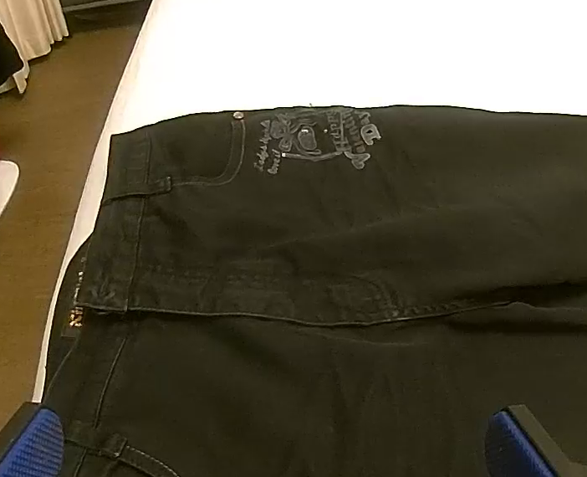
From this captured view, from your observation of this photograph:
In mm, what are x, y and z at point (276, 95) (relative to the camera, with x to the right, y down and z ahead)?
(-16, -141, 497)

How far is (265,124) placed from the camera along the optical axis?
465 millimetres

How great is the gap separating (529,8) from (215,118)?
0.542 meters

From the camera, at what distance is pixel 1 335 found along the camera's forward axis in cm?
107.6

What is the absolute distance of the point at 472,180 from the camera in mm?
415

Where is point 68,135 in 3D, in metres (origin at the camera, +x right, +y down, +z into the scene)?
(-0.724, -0.342, 1.539)

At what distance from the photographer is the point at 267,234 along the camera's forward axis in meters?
0.381

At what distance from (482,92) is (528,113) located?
5.6 cm

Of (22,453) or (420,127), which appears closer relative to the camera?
(22,453)

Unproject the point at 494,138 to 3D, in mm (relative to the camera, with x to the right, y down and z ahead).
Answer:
(188, -95, 452)

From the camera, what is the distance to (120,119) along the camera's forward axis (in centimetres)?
48.8

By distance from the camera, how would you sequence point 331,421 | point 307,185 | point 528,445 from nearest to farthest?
point 528,445, point 331,421, point 307,185

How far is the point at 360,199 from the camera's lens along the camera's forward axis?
401 mm

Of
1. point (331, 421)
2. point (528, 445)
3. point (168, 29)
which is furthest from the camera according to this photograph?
point (168, 29)

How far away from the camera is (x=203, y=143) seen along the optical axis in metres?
0.449

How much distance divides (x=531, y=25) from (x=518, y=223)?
423 mm

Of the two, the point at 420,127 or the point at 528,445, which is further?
the point at 420,127

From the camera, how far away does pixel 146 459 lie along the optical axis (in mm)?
265

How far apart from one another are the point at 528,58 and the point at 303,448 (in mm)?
533

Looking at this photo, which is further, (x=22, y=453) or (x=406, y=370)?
(x=406, y=370)

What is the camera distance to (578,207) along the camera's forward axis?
1.285 ft

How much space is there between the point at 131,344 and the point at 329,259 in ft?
0.485

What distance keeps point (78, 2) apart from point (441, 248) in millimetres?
1822
